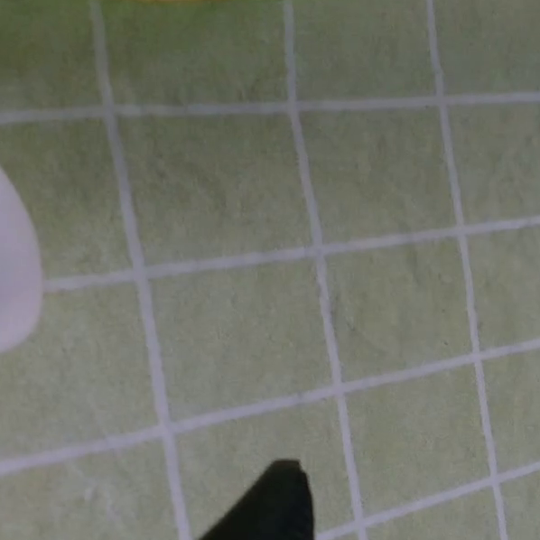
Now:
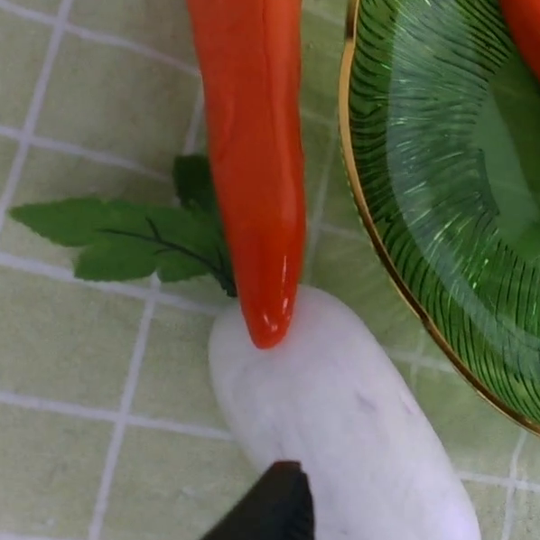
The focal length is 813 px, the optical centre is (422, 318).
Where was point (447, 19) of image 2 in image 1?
out of view
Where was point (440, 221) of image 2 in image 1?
out of view
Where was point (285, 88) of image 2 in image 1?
out of view
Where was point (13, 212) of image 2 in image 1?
out of view
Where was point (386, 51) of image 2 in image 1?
out of view
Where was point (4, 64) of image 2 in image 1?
out of view
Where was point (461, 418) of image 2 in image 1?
out of view
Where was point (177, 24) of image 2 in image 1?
out of view
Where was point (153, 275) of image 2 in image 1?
out of view
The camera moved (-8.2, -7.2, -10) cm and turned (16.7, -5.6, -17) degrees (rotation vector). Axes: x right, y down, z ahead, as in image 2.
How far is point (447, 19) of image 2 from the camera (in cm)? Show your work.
Match in image 1: out of view, so can't triangulate
Estimated depth ≈ 32.6 cm
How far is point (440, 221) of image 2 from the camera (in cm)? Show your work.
Match in image 1: out of view, so can't triangulate
Estimated depth ≈ 31.3 cm
